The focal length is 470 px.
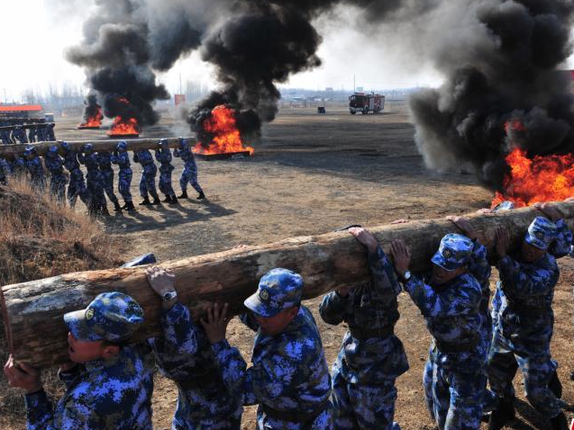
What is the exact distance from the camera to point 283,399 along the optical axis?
10.1 feet

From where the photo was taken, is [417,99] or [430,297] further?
[417,99]

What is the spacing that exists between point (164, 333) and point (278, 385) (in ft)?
2.62

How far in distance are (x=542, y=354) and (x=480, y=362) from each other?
0.88m

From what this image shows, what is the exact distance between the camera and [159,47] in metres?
39.0

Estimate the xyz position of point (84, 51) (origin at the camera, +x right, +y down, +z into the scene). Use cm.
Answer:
(-1868, -1510, 4370)

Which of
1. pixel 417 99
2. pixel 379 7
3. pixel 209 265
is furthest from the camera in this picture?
pixel 379 7

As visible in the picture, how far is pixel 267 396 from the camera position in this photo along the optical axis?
3.08 metres

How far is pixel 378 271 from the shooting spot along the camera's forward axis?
362 cm

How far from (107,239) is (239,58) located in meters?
20.4

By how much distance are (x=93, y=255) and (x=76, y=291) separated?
17.3ft

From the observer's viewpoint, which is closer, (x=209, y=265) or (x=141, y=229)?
(x=209, y=265)

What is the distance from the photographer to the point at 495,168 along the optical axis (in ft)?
42.7

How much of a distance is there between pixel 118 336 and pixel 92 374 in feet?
0.98

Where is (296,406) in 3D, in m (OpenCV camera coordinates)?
(0.06, 1.24, 3.07)

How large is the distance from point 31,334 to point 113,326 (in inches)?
23.2

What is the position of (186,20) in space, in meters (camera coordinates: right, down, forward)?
(-7.61, -14.76, 35.48)

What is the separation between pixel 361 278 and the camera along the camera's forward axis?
3.81 meters

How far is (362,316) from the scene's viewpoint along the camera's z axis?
12.3 feet

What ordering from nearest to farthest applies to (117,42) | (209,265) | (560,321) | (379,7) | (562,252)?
1. (209,265)
2. (562,252)
3. (560,321)
4. (379,7)
5. (117,42)

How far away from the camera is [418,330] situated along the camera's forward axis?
6.48 m

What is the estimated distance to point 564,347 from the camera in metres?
5.96

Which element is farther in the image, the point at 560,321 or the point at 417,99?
the point at 417,99
